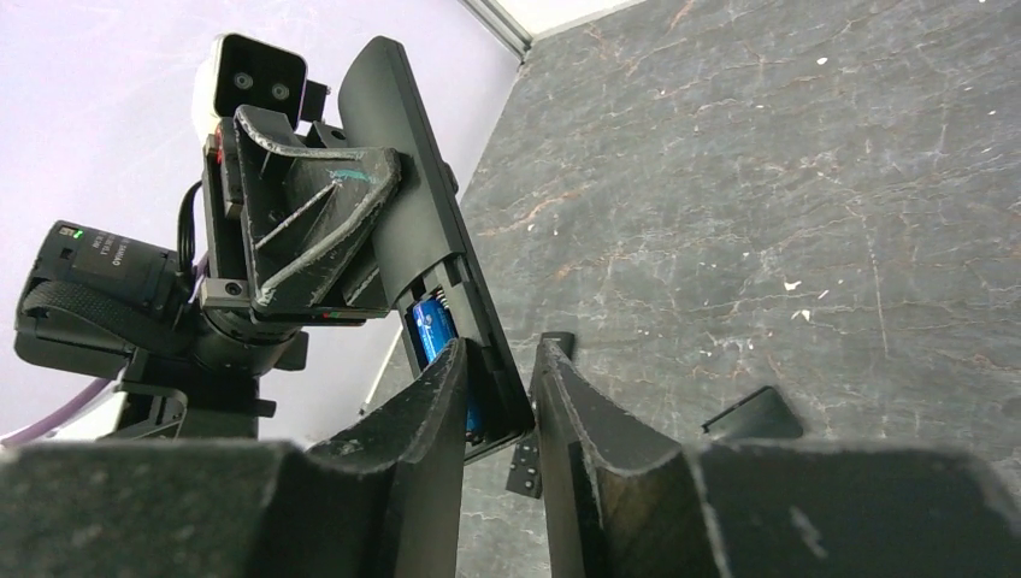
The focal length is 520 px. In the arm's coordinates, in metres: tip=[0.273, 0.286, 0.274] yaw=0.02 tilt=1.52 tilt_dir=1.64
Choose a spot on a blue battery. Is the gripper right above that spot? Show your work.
Blue battery: at (431, 329)
Spot straight below the gripper: (502, 349)
Gap right in the picture: about -0.020 m
Gap up in the picture: about 0.009 m
Picture right, in the arm's axes = (cos(yaw), sin(yaw)) = (cos(0.02), sin(0.02)) = (1.000, 0.020)
Picture up, in the arm's axes = (-sin(yaw), cos(yaw)) = (-0.020, 1.000)
Move = gap right * picture right + gap up * picture up = -0.020 * (1.000, 0.020) + 0.009 * (-0.020, 1.000) = (-0.020, 0.009) m
Target = tip + move = (0.273, 0.286) + (-0.020, 0.009) = (0.253, 0.295) m
Length of the move = sqrt((-0.020)^2 + 0.009^2) = 0.022 m
Lined up (within 0.02 m)? 0.022 >= 0.02, so no
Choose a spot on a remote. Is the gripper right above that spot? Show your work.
Remote: at (425, 211)
Spot straight below the gripper: (502, 349)
Gap right in the picture: about -0.009 m
Gap up in the picture: about 0.042 m
Picture right, in the arm's axes = (cos(yaw), sin(yaw)) = (cos(0.02), sin(0.02)) = (1.000, 0.020)
Picture up, in the arm's axes = (-sin(yaw), cos(yaw)) = (-0.020, 1.000)
Move = gap right * picture right + gap up * picture up = -0.009 * (1.000, 0.020) + 0.042 * (-0.020, 1.000) = (-0.010, 0.042) m
Target = tip + move = (0.273, 0.286) + (-0.010, 0.042) = (0.263, 0.328) m
Length of the move = sqrt((-0.010)^2 + 0.042^2) = 0.043 m
Lined up (within 0.02 m)? 0.043 >= 0.02, so no
